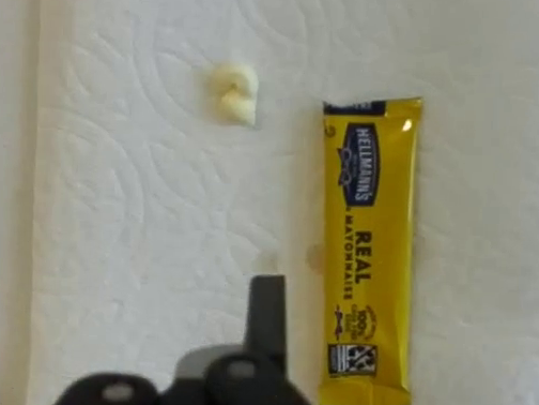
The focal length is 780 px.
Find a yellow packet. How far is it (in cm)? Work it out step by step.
Pixel: (369, 128)
Edge pixels: (327, 252), (411, 254)
Size in the image = sqrt((411 - 327)**2 + (254 - 252)**2) = 84 px
Physical size ~ 2.6 cm
Depth = focal length * physical size / size in the image = 780 * 2.6 / 84 = 24.1 cm
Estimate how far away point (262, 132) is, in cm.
23.8
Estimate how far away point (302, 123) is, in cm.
23.7
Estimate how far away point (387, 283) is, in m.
0.245
